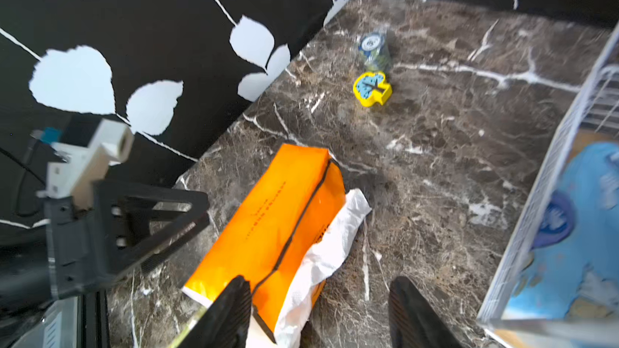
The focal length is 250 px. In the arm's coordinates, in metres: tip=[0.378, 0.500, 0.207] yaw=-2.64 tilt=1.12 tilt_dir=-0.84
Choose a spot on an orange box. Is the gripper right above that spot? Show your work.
Orange box: pixel (271, 217)
Where the gripper would land: (401, 313)
Offset right in the image ≈ -0.080 m
Offset up in the image ≈ 0.061 m
Image right, in the arm's axes = (cos(yaw), sin(yaw)) = (cos(-2.64), sin(-2.64)) = (-0.877, -0.481)
Image up, in the arm's axes = (-sin(yaw), cos(yaw)) = (0.481, -0.877)
Move = offset right * image right + offset up * image up = -0.080 * (-0.877, -0.481) + 0.061 * (0.481, -0.877) = (0.100, -0.015) m
Target = tip + move = (0.378, 0.500) + (0.100, -0.015) = (0.478, 0.485) m
Length of the move = sqrt(0.100^2 + (-0.015)^2) = 0.101 m
Lined up (within 0.02 m)? 0.101 >= 0.02, so no
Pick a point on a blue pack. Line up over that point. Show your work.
Blue pack: pixel (600, 222)
Where the gripper would land: (401, 313)
Offset right in the image ≈ 0.147 m
Offset up in the image ≈ 0.044 m
Image right, in the arm's axes = (cos(yaw), sin(yaw)) = (cos(-2.64), sin(-2.64)) = (-0.877, -0.481)
Image up, in the arm's axes = (-sin(yaw), cos(yaw)) = (0.481, -0.877)
Move = offset right * image right + offset up * image up = 0.147 * (-0.877, -0.481) + 0.044 * (0.481, -0.877) = (-0.108, -0.109) m
Target = tip + move = (0.378, 0.500) + (-0.108, -0.109) = (0.270, 0.391) m
Length of the move = sqrt((-0.108)^2 + (-0.109)^2) = 0.153 m
Lined up before moving (within 0.02 m)? 0.153 >= 0.02, so no
